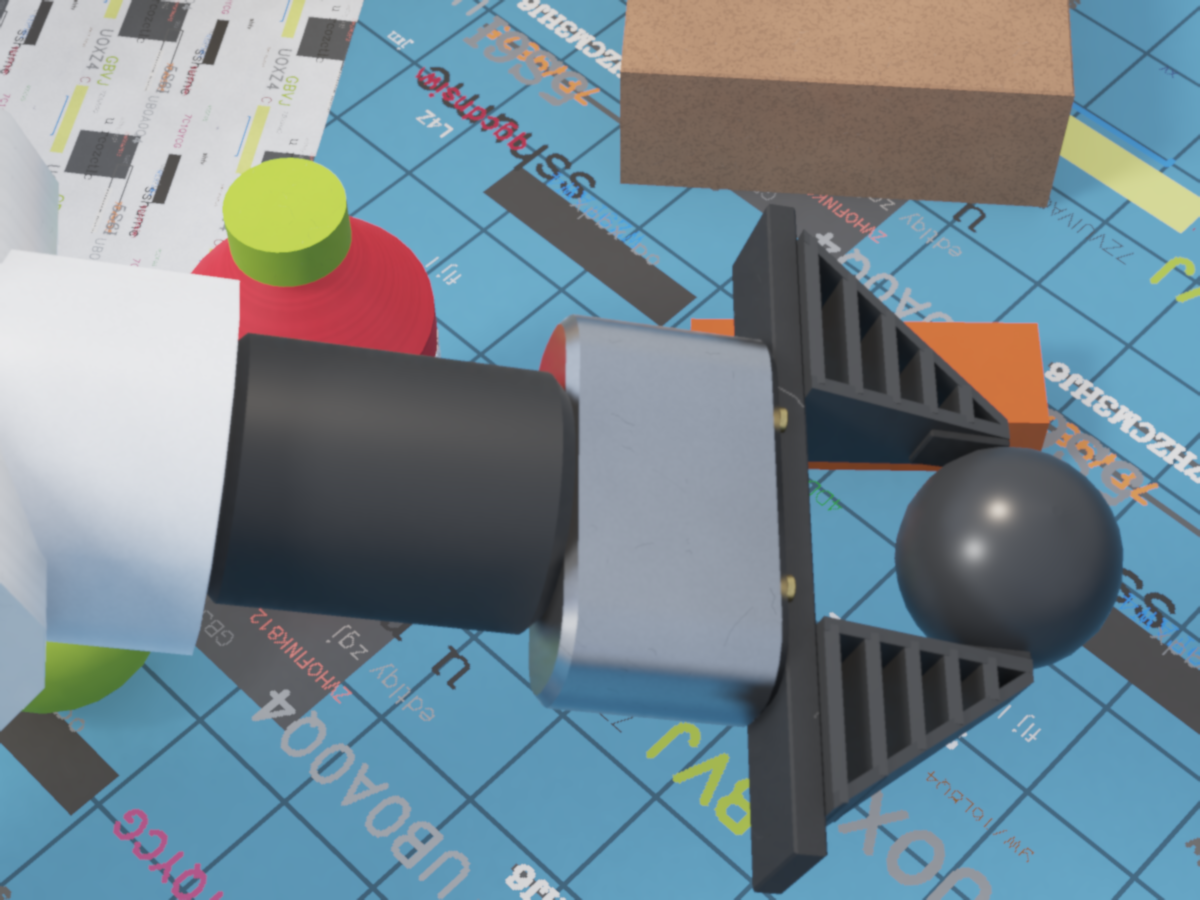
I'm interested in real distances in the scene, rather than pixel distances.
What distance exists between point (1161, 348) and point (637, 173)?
0.175 m

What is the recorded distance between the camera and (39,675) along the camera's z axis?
35.0cm

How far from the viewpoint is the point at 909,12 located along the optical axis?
26.63 inches

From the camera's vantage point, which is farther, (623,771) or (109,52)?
(109,52)

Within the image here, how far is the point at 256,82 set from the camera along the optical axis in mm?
733

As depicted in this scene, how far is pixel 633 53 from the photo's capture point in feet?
2.188

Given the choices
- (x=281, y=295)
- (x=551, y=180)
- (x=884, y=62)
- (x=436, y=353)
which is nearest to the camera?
(x=281, y=295)

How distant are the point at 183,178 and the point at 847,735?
0.398m

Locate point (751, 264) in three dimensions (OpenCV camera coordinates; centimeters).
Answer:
(3.0, -3.7, 42.7)

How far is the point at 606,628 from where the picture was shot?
0.367m

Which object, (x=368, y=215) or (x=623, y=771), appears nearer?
(x=623, y=771)

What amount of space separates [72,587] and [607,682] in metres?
0.091

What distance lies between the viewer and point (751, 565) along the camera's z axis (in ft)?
1.242

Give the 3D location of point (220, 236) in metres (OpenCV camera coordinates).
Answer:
(-0.122, -0.069, 0.695)

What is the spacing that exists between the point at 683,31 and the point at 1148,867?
287 millimetres

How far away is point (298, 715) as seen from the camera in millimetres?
597

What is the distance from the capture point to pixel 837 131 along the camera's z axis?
26.68 inches
